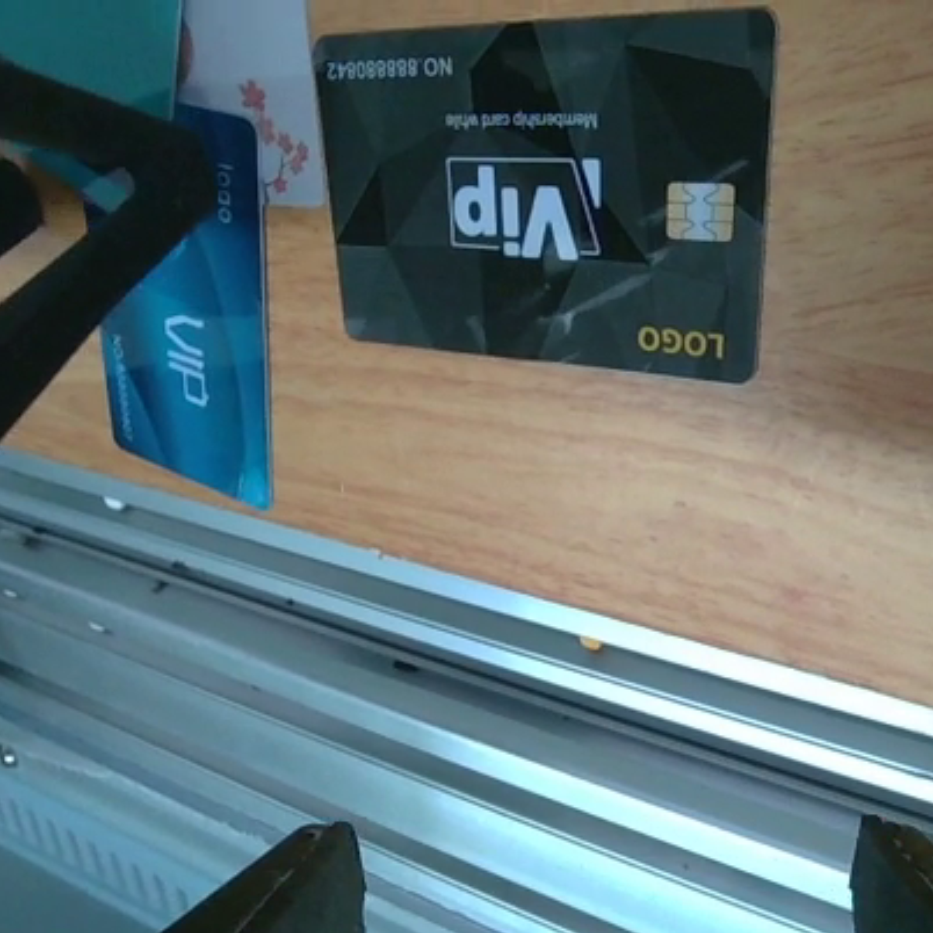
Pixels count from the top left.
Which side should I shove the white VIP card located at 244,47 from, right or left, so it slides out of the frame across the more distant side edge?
Left
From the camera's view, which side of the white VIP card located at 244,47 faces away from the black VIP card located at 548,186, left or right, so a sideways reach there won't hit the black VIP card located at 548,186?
Left
